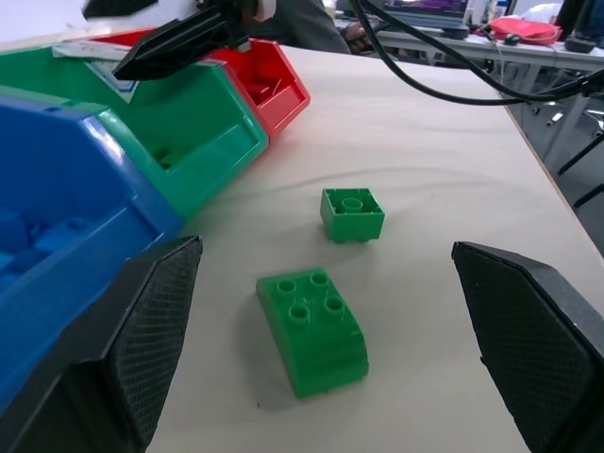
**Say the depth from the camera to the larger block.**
Approx. 139 millimetres.

